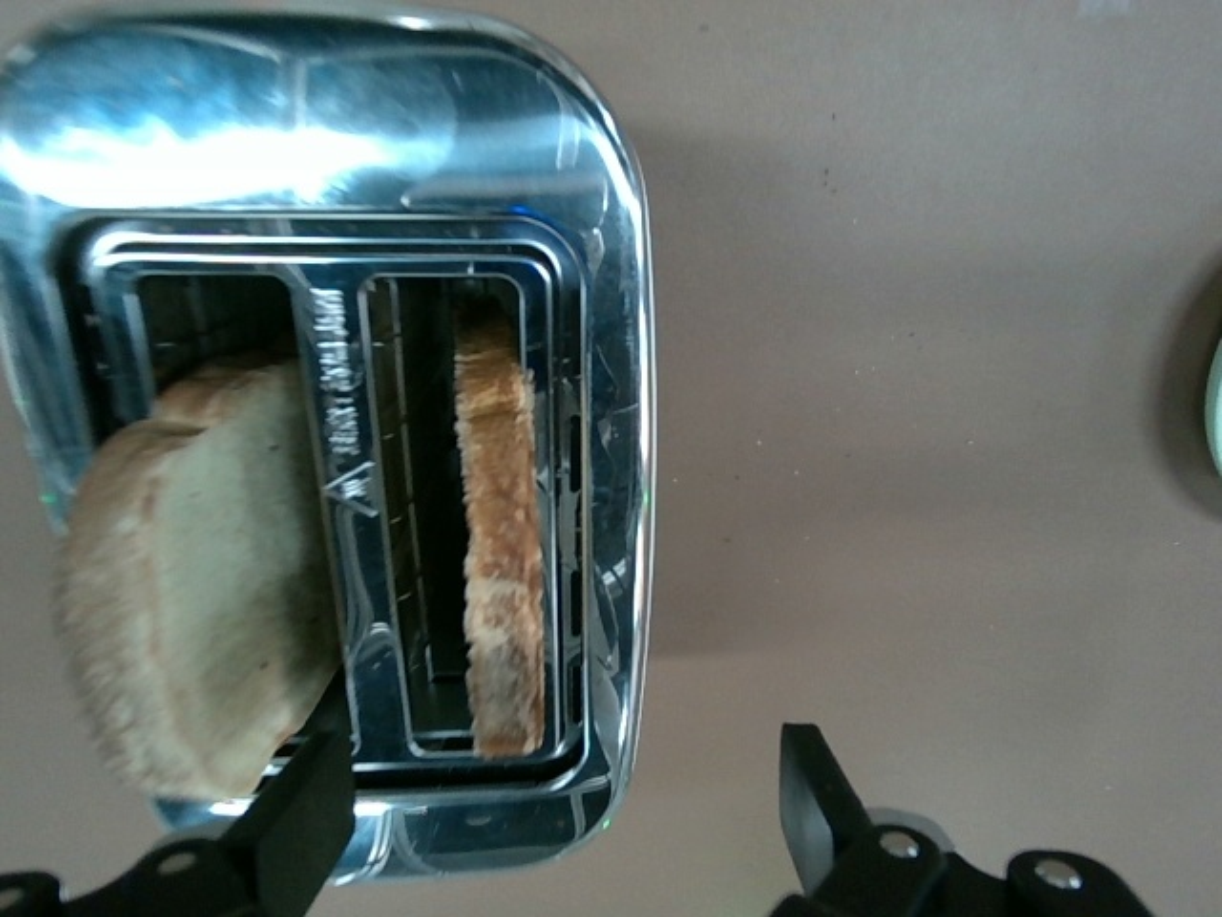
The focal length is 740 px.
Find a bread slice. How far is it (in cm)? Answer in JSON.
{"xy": [193, 602], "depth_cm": 16.1}
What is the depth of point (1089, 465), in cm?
40.2
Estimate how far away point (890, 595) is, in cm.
42.2
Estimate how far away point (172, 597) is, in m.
0.154
